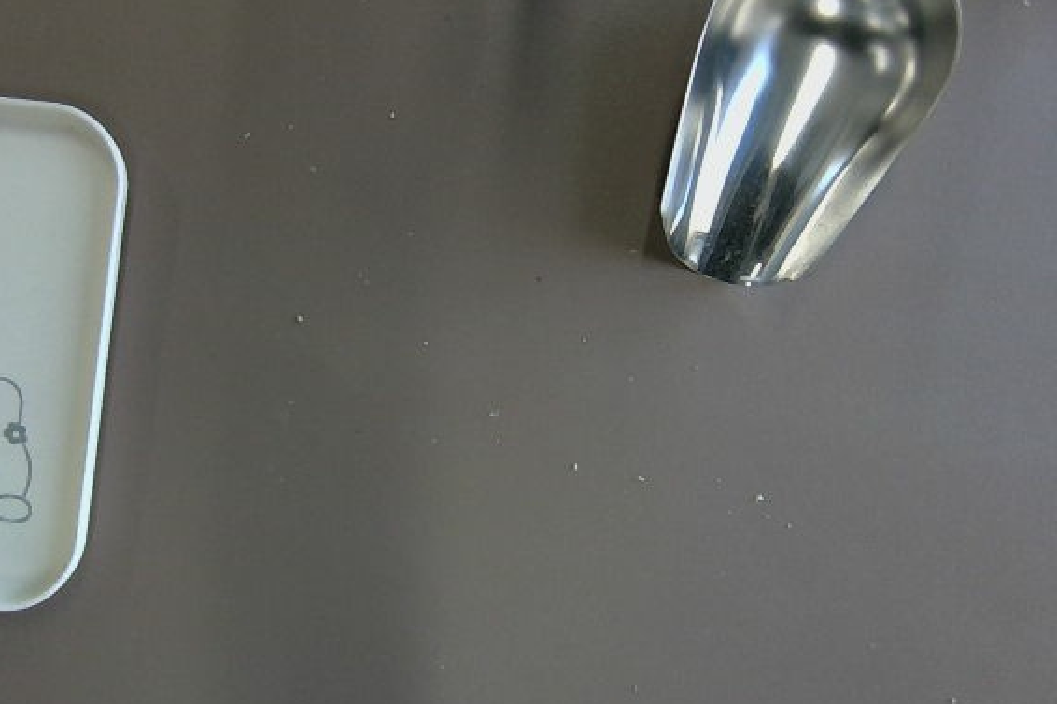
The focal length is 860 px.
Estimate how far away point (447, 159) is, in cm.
38.1
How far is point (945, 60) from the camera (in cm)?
33.6
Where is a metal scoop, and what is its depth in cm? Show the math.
Location: (803, 96)
Opposite edges: (694, 55), (911, 133)
Size in the image = sqrt((911 - 694)**2 + (133 - 55)**2) = 231 px
Real size ~ 9.2 cm
Distance = focal length * real size / size in the image = 860 * 9.2 / 231 = 34.3 cm
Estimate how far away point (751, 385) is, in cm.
37.7
